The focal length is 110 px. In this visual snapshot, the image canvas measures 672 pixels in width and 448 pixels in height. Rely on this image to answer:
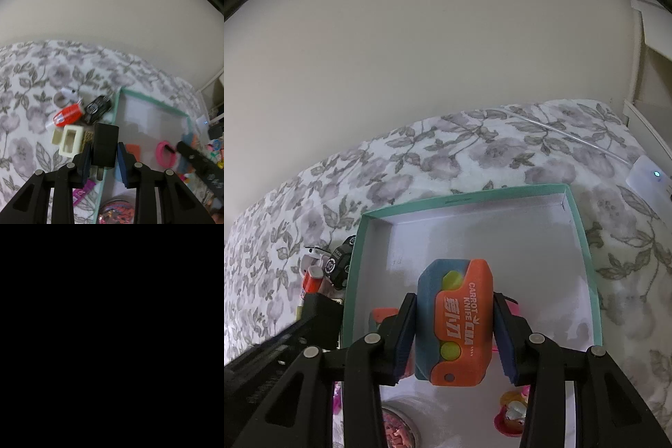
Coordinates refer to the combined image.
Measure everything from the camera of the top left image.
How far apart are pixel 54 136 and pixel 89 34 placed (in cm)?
35.2

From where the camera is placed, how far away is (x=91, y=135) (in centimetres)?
17.4

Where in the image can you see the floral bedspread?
[8, 103]

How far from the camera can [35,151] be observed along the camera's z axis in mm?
143

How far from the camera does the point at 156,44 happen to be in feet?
1.007

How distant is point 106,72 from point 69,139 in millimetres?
194

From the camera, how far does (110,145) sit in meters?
0.106

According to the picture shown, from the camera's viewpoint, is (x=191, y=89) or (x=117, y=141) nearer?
(x=117, y=141)

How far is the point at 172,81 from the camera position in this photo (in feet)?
1.184

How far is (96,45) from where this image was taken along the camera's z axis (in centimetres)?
32.3

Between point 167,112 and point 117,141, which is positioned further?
point 167,112

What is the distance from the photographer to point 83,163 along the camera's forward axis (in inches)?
3.00

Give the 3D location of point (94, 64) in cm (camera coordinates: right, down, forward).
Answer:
(-4.7, -13.3, 27.2)

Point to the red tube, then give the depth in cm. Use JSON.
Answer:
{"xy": [68, 116], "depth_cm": 15.8}

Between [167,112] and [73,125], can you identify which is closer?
[73,125]

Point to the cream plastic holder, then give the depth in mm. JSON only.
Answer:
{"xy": [70, 140], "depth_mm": 152}

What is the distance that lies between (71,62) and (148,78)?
23.5 centimetres

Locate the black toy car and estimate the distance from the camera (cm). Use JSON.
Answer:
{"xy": [97, 109], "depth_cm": 18.5}

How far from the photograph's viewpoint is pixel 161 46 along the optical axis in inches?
12.20

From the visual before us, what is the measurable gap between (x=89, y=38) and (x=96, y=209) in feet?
1.540

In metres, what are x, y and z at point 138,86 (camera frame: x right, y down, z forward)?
(0.073, -0.070, 0.278)

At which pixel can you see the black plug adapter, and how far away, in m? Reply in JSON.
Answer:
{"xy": [105, 146], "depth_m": 0.105}

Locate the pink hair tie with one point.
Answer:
(166, 154)
